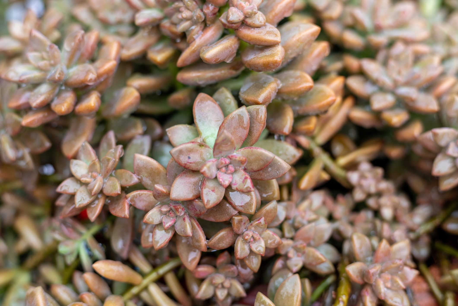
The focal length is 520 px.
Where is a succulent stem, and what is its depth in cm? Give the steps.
Position in the image: (152, 277)
Edge pixels: (122, 298), (179, 258)
Size in pixels = √((179 − 122)² + (298 − 258)²) = 70 px
Actual size ≈ 3.4 cm
Depth = focal length × actual size ÷ size in pixels = 520 × 3.4 ÷ 70 = 25.3 cm
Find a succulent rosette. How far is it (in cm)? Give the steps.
Position in the image: (222, 156)
Edge pixels: (202, 93), (240, 211)
Size in pixels = √((240 − 202)² + (211 − 93)²) = 124 px
Actual size ≈ 5.4 cm
Depth = focal length × actual size ÷ size in pixels = 520 × 5.4 ÷ 124 = 22.6 cm
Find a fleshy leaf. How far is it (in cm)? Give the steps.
Position in the image: (207, 118)
Edge pixels: (203, 93), (212, 147)
Size in pixels = √((212 − 203)² + (147 − 93)²) = 55 px
Actual size ≈ 2.5 cm
Depth = focal length × actual size ÷ size in pixels = 520 × 2.5 ÷ 55 = 23.6 cm
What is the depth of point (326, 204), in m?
0.289
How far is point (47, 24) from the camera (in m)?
0.299
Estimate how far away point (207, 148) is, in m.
0.230
